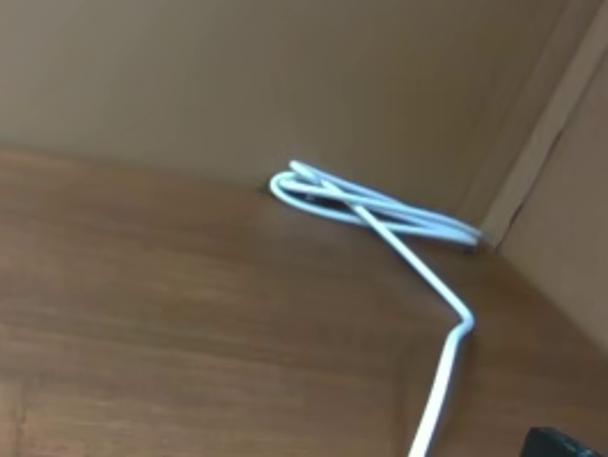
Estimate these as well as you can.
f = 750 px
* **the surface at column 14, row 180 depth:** 54.8 centimeters.
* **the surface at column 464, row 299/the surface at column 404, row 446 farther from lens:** The surface at column 464, row 299.
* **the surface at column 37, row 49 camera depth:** 57.3 centimeters.
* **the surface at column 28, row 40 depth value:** 56.7 centimeters.
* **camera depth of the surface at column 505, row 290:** 71.2 centimeters.
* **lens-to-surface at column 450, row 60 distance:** 73.5 centimeters.
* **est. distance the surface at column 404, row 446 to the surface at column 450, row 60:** 41.1 centimeters.
